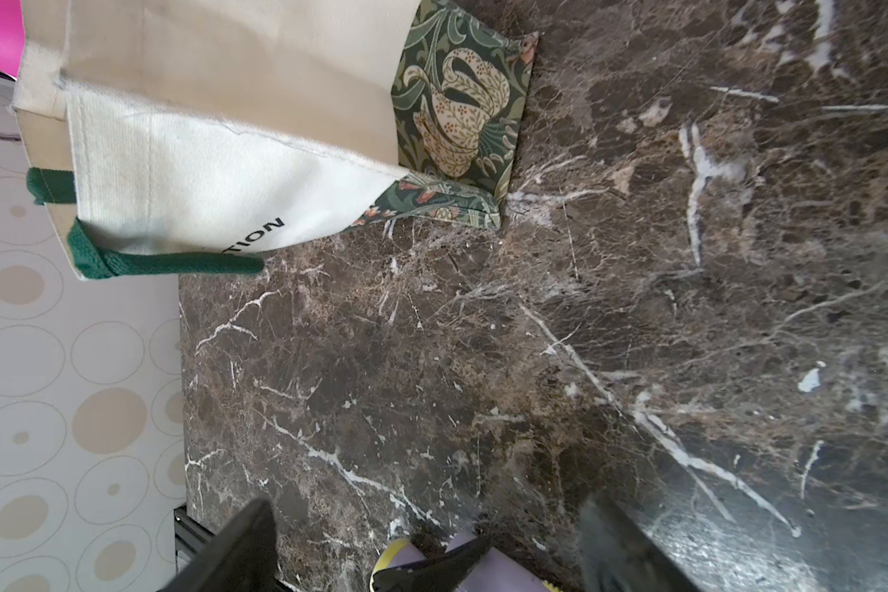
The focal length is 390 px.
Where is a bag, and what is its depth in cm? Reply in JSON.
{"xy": [262, 96], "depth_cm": 18.4}
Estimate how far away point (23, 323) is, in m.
0.628
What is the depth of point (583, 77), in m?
0.250
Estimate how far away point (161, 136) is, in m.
0.163
